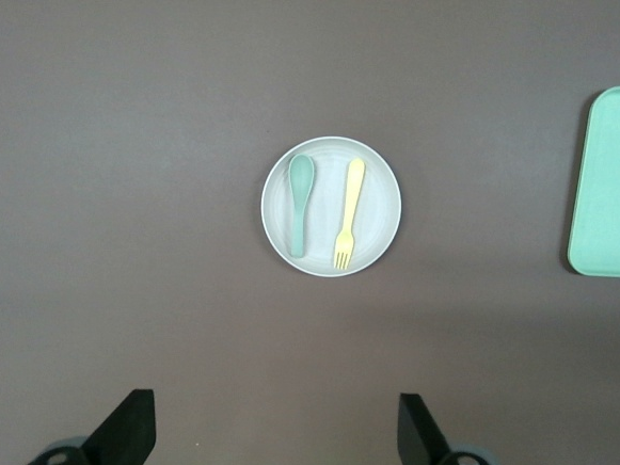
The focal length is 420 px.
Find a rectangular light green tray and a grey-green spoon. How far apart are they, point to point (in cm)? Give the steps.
Rectangular light green tray: pixel (605, 181), depth ~ 59.6 cm
Grey-green spoon: pixel (300, 203), depth ~ 60.5 cm
Gap in the image plane ~ 44.5 cm
Depth gap = 60.5 - 59.6 = 0.9 cm
Distance = sqrt(gap in the image plane**2 + depth gap**2) = sqrt(44.5**2 + 0.9**2) = 44.5 cm
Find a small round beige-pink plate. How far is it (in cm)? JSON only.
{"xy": [323, 242], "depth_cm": 61.9}
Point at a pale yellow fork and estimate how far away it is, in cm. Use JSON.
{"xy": [347, 212], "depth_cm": 60.5}
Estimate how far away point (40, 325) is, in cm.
64.7
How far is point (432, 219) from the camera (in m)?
0.612
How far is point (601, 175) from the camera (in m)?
0.595
